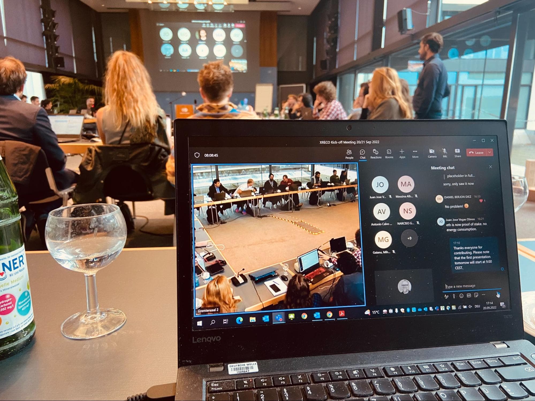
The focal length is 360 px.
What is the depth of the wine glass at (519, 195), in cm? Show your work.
Opposite edges: (513, 174), (516, 211)
Real size ≈ 7.2 cm
Apparent size = √((516 - 513)² + (211 - 174)²) = 37 px
Depth = focal length · real size / apparent size = 360 · 7.2 / 37 = 70.1 cm
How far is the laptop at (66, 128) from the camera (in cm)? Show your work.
Opposite edges: (48, 117), (83, 117)
Real size ≈ 27.9 cm
Apparent size = 83 - 48 = 35 px
Depth = focal length · real size / apparent size = 360 · 27.9 / 35 = 287.0 cm
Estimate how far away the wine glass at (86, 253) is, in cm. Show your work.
Opposite edges: (86, 203), (86, 339)
Real size ≈ 18.6 cm
Apparent size = 339 - 203 = 136 px
Depth = focal length · real size / apparent size = 360 · 18.6 / 136 = 49.2 cm
